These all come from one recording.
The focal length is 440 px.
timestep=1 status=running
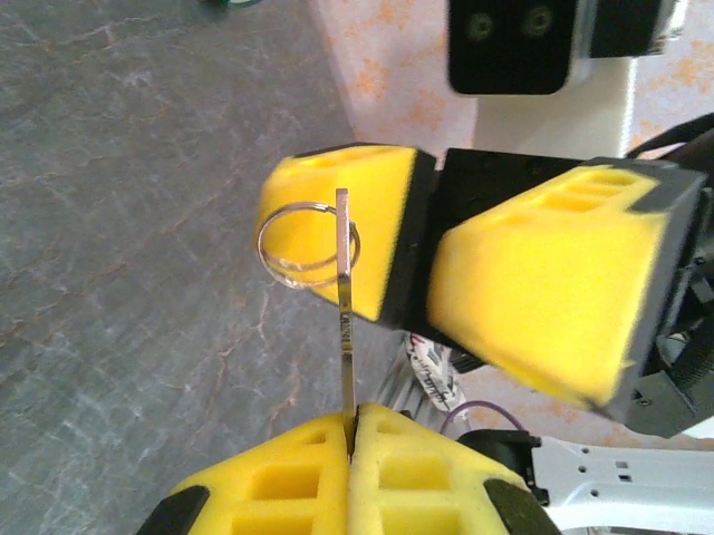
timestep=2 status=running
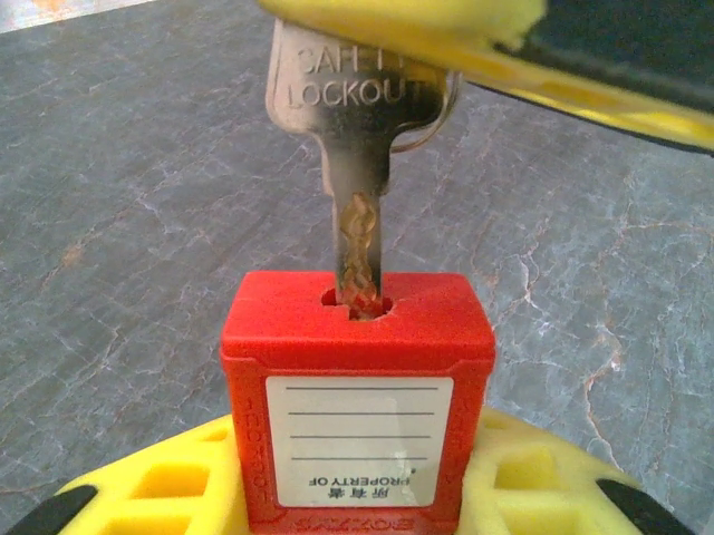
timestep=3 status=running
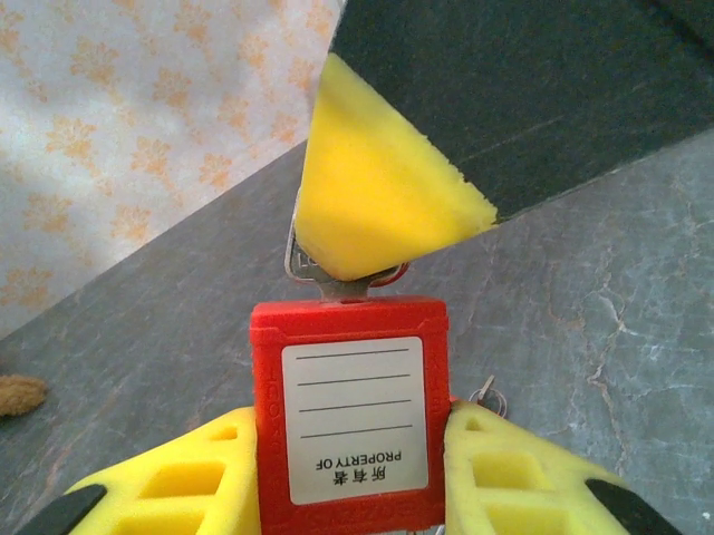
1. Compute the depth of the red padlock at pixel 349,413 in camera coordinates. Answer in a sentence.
The distance between the lens and the red padlock at pixel 349,413 is 7.8 cm.
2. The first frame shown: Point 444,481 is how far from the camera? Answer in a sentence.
The estimated depth of point 444,481 from the camera is 6.8 cm.
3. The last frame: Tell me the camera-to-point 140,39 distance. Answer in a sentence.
The distance from the camera to point 140,39 is 54.8 cm.
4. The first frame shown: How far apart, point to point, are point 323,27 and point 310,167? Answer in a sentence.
In the real scene, point 323,27 and point 310,167 are separated by 59.1 cm, point to point.
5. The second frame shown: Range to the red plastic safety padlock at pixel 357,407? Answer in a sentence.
The camera sees the red plastic safety padlock at pixel 357,407 at a depth of 6.4 cm.
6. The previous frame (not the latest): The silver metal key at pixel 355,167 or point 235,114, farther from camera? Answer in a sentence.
Of the silver metal key at pixel 355,167 and point 235,114, the more remote from the camera is point 235,114.
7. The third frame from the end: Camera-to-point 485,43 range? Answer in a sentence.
The camera is separated from point 485,43 by 13.6 cm.
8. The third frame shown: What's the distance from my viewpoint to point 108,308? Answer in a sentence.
Along the camera's viewing axis, point 108,308 is 50.1 cm out.
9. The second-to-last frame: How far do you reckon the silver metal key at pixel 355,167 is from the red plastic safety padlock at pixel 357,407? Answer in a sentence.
The distance separating the silver metal key at pixel 355,167 and the red plastic safety padlock at pixel 357,407 is roughly 3.5 cm.
